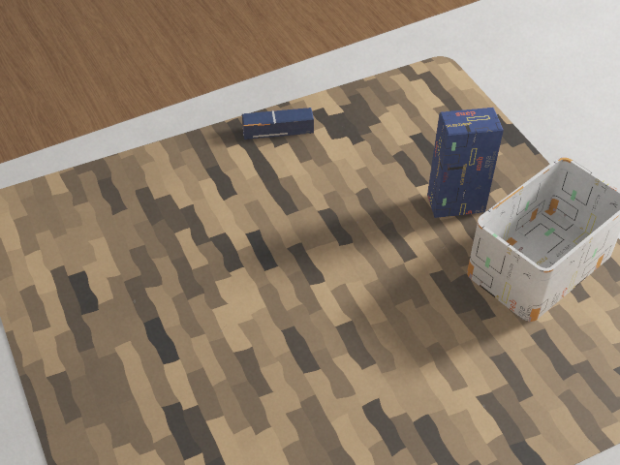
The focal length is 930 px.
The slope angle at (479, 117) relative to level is 0 degrees.
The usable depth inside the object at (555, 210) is 50 mm.
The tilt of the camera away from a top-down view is 41 degrees.
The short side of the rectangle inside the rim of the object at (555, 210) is 55 mm.
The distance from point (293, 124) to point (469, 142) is 157 mm.
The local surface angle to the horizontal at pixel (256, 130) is 89 degrees.
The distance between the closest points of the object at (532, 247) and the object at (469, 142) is 26 mm.
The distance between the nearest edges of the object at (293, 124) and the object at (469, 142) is 106 mm.
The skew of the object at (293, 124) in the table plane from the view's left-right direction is 8 degrees.
